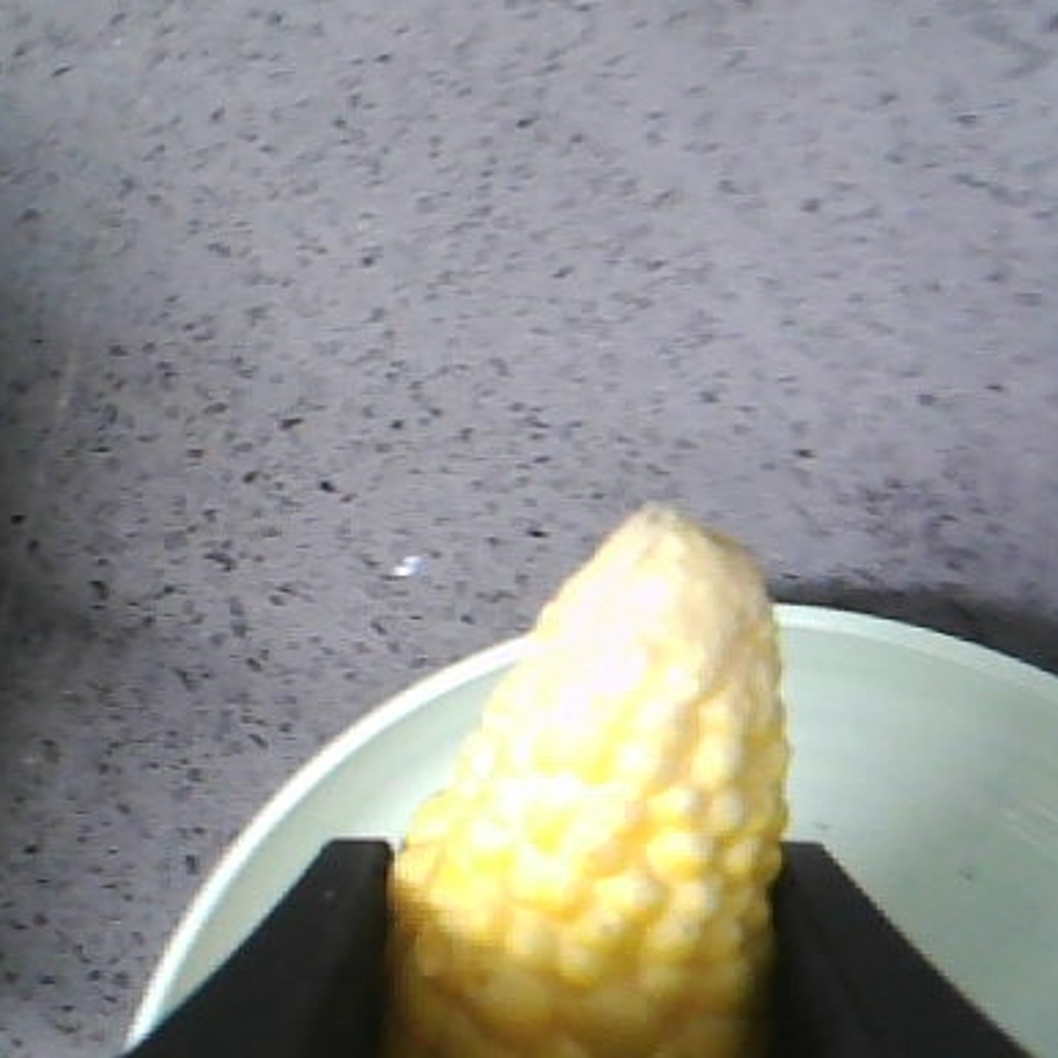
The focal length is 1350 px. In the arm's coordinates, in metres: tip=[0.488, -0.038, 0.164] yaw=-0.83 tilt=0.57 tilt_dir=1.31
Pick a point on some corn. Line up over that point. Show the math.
Corn: pixel (576, 960)
Spot straight below the gripper: (580, 942)
Gap right in the image ≈ 0.007 m
Gap up in the image ≈ 0.002 m
Image right, in the arm's axes = (cos(yaw), sin(yaw)) = (cos(-0.83), sin(-0.83)) = (0.675, -0.738)
Image up, in the arm's axes = (-sin(yaw), cos(yaw)) = (0.738, 0.675)
Move = gap right × image right + gap up × image up = 0.007 × (0.675, -0.738) + 0.002 × (0.738, 0.675) = (0.006, -0.004) m
Target = tip + move = (0.488, -0.038) + (0.006, -0.004) = (0.494, -0.042) m
Length of the move = √(0.006² + (-0.004)²) = 0.007 m
Lined up already (within 0.02 m)? 0.007 < 0.02, so yes
